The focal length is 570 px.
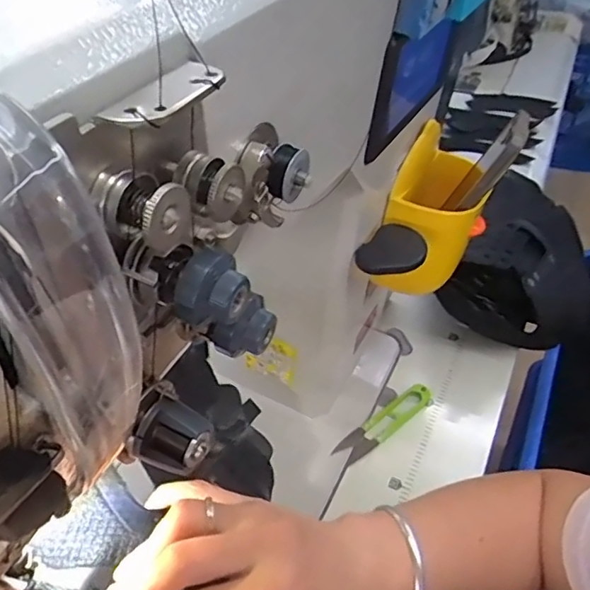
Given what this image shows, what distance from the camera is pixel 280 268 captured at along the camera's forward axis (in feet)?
1.432

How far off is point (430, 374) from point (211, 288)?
1.581 ft

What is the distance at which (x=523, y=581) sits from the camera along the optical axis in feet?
1.203

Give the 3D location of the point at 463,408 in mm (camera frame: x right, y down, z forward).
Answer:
(167, 112, 562)

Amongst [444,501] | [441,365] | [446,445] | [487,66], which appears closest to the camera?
[444,501]

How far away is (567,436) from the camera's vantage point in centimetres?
81.0

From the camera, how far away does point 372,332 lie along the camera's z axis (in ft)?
2.089

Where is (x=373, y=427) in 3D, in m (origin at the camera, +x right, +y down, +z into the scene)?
(0.075, 0.127, 0.546)

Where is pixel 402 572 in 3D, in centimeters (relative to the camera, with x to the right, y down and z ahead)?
(5.7, 14.9, 30.5)

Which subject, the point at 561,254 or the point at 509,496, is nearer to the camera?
the point at 509,496

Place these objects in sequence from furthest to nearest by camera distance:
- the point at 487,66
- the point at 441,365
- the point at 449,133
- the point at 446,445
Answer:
the point at 487,66 → the point at 449,133 → the point at 441,365 → the point at 446,445

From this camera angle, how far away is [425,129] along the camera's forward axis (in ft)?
1.421

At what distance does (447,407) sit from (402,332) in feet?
0.349

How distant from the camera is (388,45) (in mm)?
303

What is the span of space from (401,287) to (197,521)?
291mm

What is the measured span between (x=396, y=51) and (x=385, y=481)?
14.14 inches

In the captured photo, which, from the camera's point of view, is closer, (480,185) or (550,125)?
(480,185)

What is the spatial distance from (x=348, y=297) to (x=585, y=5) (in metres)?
1.612

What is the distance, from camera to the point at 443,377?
59.1cm

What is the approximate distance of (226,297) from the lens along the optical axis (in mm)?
154

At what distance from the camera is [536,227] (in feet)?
2.132

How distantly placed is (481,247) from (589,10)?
144.3cm

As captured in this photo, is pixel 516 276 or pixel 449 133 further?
pixel 449 133
